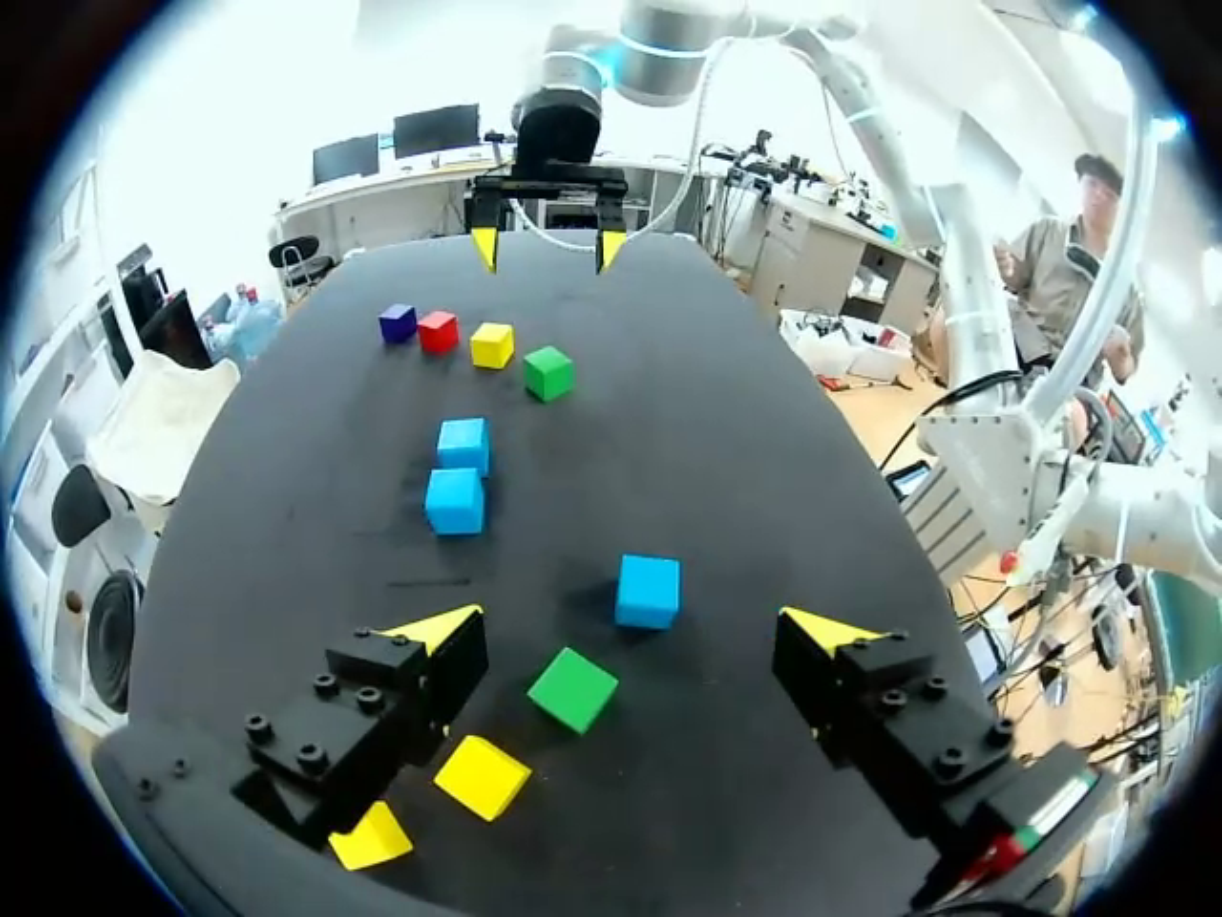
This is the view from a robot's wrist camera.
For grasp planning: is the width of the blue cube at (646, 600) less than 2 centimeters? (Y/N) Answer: N
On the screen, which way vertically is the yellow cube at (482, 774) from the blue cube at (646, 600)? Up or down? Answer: down
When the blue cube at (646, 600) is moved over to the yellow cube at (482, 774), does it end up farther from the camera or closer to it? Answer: closer
